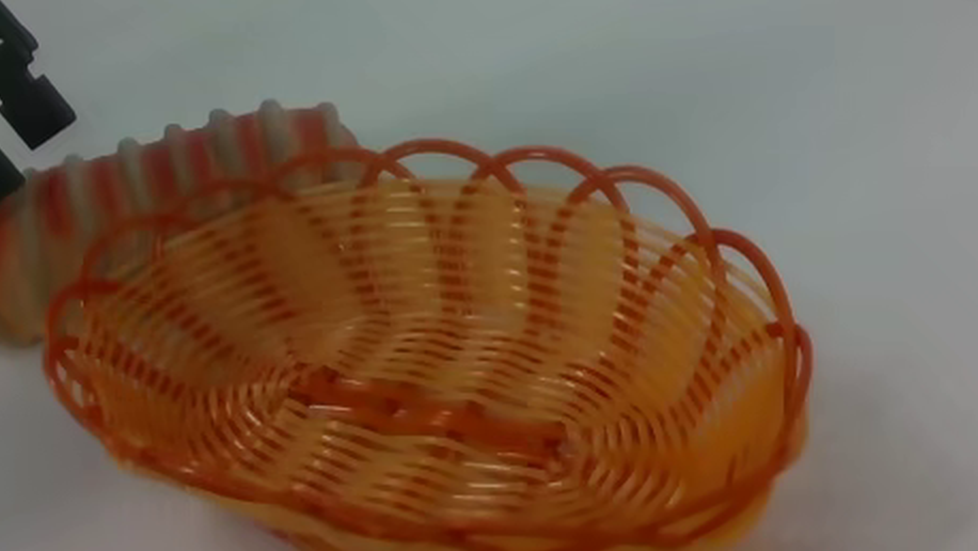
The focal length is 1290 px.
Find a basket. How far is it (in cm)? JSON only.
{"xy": [423, 366], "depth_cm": 35.8}
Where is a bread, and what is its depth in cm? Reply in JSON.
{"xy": [109, 206], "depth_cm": 40.7}
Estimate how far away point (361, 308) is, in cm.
38.0
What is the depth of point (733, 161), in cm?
43.0
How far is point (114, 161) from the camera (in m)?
0.42
